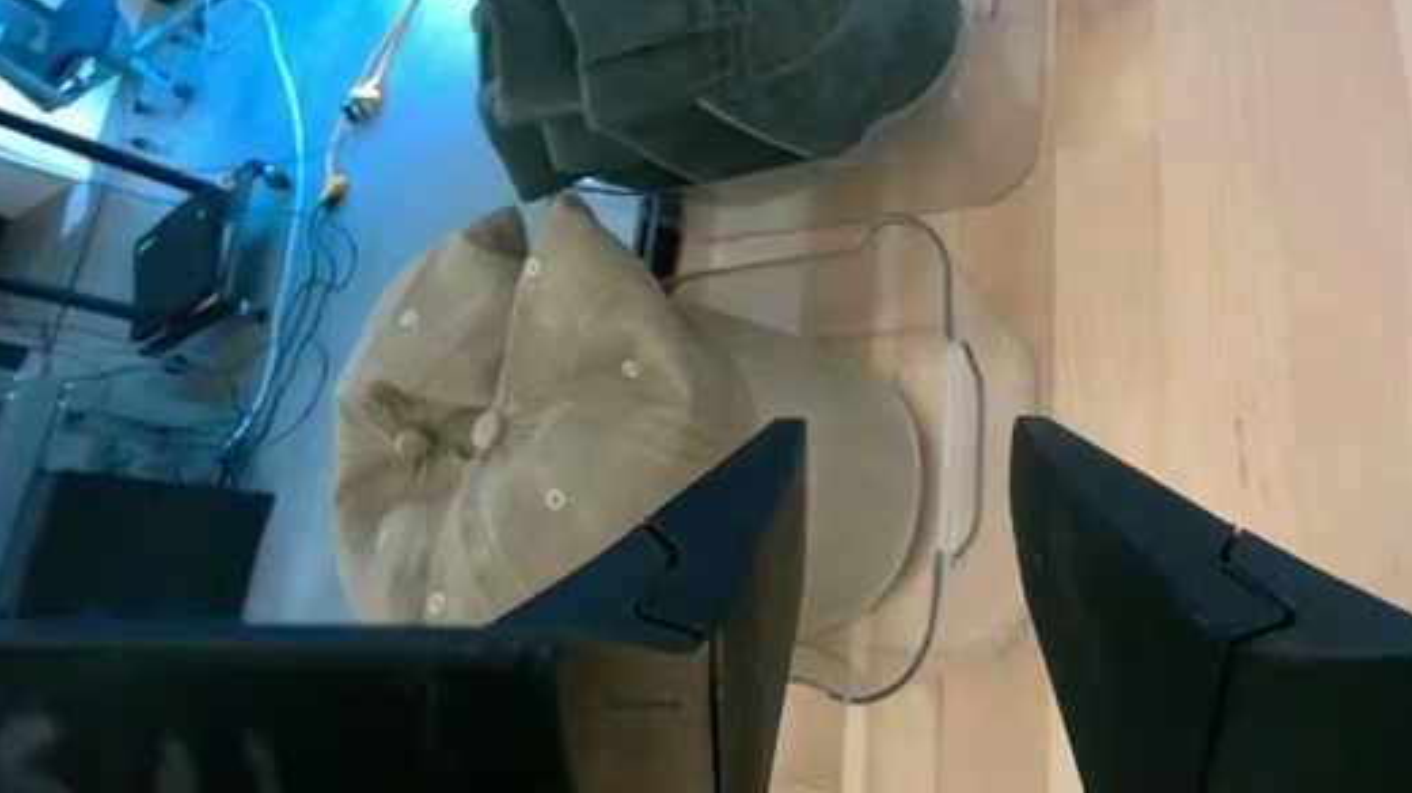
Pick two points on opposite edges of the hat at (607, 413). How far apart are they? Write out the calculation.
Physical size ~ 27.5 cm
Endpoints: (340, 407), (910, 420)
Size in pixels = sqrt((910 - 340)**2 + (420 - 407)**2) = 570 px
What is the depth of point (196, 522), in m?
2.35
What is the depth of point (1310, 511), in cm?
31.6
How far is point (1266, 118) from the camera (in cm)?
36.7
